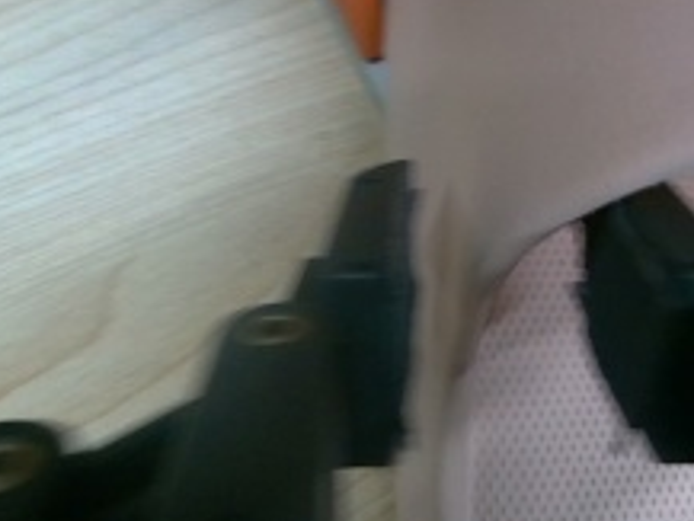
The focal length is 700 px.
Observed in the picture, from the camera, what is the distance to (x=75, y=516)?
6.7 centimetres

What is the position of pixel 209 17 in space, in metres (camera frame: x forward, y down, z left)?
(0.164, -0.056, 0.031)

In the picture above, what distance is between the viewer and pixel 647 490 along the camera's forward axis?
5.96 inches

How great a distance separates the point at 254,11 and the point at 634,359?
12.2 cm

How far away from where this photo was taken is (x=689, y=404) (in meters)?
0.079

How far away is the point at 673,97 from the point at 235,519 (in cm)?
6.6

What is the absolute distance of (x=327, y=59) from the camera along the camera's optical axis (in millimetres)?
163

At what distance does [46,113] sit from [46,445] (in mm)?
116

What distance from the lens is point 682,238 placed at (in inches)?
3.14

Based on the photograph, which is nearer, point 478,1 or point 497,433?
point 478,1

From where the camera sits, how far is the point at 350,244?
3.48 inches

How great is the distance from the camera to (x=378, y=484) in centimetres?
15.6

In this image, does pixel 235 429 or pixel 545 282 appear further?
pixel 545 282

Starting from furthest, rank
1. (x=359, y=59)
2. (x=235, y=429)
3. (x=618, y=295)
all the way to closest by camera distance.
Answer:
(x=359, y=59)
(x=618, y=295)
(x=235, y=429)

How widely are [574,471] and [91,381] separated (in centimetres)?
10.8

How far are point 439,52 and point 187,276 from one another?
0.264 feet

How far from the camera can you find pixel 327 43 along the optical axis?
0.534ft

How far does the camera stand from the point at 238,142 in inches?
6.39

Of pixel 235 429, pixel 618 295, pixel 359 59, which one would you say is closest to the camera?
pixel 235 429

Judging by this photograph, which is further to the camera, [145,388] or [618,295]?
[145,388]

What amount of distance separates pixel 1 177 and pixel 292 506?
134 mm

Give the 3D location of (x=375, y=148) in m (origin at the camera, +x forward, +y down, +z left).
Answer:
(0.161, -0.026, -0.007)

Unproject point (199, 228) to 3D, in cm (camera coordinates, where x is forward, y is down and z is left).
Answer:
(16.1, -0.7, 3.2)
